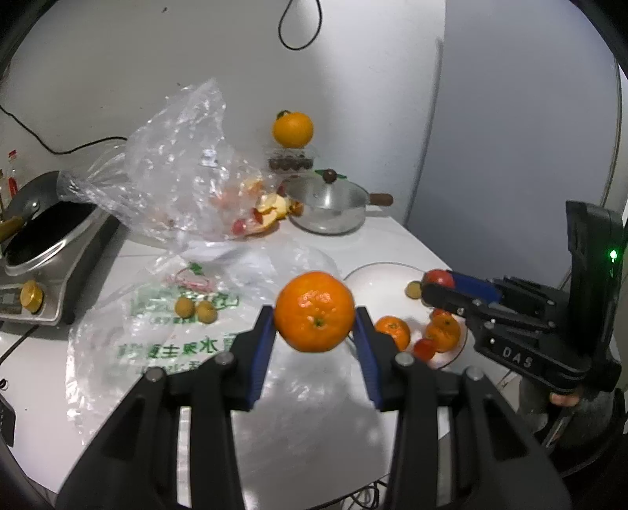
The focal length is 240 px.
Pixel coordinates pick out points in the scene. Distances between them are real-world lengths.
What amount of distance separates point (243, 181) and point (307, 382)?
1.087ft

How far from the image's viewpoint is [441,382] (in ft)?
0.222

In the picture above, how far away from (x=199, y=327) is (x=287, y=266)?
0.133 meters

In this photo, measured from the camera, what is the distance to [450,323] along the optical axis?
239 mm

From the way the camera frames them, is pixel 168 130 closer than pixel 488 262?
Yes

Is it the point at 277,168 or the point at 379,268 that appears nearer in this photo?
the point at 379,268

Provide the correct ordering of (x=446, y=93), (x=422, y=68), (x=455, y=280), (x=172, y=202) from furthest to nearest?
(x=422, y=68) → (x=446, y=93) → (x=172, y=202) → (x=455, y=280)

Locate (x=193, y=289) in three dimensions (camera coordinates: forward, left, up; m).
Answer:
(0.295, 0.160, -0.049)

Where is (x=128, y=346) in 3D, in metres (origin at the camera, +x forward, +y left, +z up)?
(0.211, 0.221, -0.112)

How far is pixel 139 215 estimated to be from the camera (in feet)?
1.100

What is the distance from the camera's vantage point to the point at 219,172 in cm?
35.9

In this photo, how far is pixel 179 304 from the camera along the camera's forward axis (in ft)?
0.844

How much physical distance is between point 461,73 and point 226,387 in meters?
0.686

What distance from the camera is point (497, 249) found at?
471 mm

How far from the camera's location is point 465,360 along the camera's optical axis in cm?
24.3

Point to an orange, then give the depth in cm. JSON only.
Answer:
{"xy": [314, 311], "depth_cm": 10.3}

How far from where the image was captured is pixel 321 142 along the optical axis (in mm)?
662

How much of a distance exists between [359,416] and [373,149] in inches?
30.07
